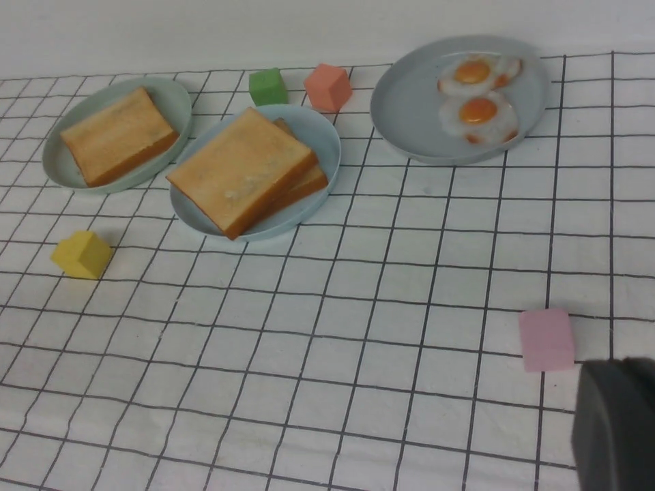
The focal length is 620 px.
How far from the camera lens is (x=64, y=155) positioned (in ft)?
2.573

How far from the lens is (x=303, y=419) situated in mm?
489

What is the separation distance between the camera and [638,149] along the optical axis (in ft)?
1.819

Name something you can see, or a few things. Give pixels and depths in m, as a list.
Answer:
- pink block (545,339): 0.432 m

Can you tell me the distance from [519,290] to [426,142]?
0.665ft

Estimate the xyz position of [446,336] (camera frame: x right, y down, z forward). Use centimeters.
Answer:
(9.7, 7.4, 49.6)

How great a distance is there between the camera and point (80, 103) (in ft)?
2.680

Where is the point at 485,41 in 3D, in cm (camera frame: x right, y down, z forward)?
(17.5, -22.6, 67.9)

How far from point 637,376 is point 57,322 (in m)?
0.623

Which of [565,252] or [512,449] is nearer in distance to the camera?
[512,449]

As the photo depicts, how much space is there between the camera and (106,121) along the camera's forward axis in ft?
2.500

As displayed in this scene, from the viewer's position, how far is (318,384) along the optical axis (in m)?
0.503

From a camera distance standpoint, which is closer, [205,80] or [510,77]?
[510,77]

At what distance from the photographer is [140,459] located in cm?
51.1

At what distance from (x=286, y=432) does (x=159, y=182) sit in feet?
1.171

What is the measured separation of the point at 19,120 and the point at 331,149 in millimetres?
488

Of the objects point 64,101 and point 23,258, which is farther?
point 64,101

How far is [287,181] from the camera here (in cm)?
60.6
